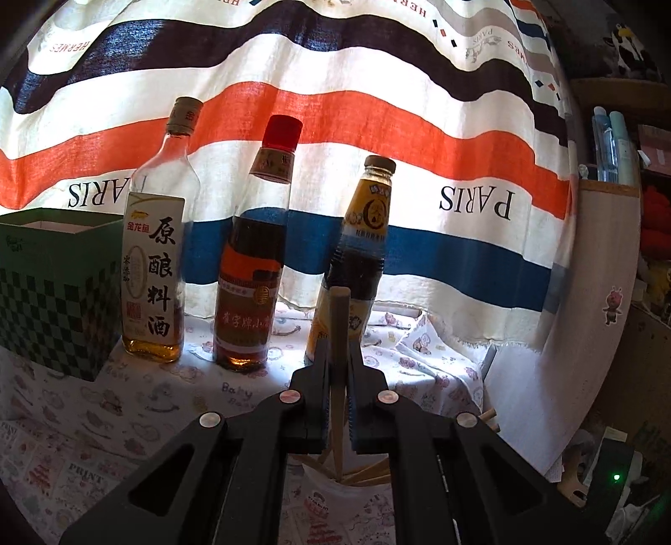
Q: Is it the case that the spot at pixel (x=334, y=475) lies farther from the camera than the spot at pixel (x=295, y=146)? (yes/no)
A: no
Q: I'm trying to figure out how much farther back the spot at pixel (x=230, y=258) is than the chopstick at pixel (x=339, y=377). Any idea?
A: With the chopstick at pixel (x=339, y=377) set to zero depth, the spot at pixel (x=230, y=258) sits at 115 millimeters.
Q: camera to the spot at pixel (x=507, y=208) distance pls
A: The estimated depth of the spot at pixel (x=507, y=208) from the camera is 231 millimeters.
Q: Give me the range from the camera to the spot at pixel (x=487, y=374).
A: The spot at pixel (x=487, y=374) is at a depth of 362 millimeters.
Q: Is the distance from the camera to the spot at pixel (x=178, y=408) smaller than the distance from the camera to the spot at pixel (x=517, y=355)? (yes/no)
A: yes
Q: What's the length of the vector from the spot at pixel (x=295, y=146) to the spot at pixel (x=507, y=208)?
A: A straight line from the spot at pixel (x=295, y=146) to the spot at pixel (x=507, y=208) would be 235 millimeters long.
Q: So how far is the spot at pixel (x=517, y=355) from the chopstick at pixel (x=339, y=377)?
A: Measured in 3D, the distance from the spot at pixel (x=517, y=355) to the chopstick at pixel (x=339, y=377) is 360 millimeters.
